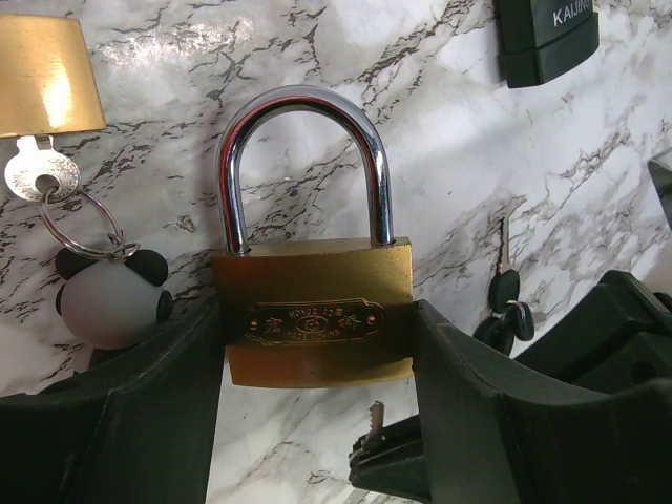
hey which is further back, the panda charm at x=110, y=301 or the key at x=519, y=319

key

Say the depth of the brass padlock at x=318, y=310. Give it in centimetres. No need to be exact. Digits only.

14

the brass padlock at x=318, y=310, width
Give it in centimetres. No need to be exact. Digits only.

5

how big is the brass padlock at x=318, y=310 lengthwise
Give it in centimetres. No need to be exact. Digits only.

10

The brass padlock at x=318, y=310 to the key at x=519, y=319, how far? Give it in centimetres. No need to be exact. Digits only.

19

